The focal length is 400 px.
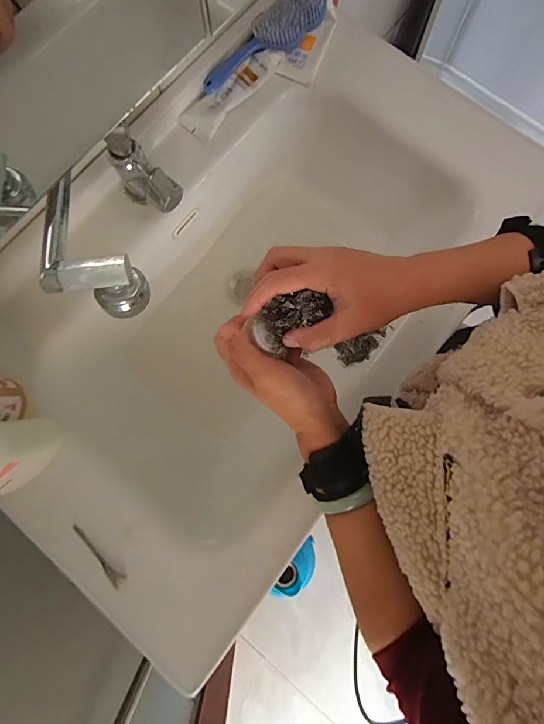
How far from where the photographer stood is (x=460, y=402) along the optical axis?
0.914 ft

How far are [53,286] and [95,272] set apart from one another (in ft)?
0.124

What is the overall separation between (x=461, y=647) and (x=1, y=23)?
620mm

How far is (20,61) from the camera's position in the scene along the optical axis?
1.802 feet

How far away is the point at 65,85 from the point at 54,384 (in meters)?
0.487

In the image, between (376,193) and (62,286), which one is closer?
(62,286)

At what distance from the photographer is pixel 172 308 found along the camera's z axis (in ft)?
2.119

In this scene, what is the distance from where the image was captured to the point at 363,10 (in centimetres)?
90.5

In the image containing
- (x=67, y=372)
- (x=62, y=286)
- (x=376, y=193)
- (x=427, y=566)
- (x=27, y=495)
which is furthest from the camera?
(x=376, y=193)

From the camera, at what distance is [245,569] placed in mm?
513

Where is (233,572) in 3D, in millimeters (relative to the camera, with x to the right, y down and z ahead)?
(-45, 231, 506)

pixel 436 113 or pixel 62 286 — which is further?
pixel 436 113

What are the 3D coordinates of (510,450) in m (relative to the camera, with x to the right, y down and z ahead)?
(0.136, 0.047, 0.244)

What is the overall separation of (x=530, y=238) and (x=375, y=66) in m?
0.419

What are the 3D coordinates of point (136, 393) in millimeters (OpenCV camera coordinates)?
(-195, 37, 589)

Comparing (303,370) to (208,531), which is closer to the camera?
(303,370)

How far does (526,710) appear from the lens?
190 mm

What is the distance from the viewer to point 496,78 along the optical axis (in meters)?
1.351

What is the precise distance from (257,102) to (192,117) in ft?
0.316

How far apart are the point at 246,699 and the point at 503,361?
4.569 ft

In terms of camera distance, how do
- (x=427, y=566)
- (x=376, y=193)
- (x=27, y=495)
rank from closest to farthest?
1. (x=427, y=566)
2. (x=27, y=495)
3. (x=376, y=193)

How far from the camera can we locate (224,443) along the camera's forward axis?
612mm

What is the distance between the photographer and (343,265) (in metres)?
0.308
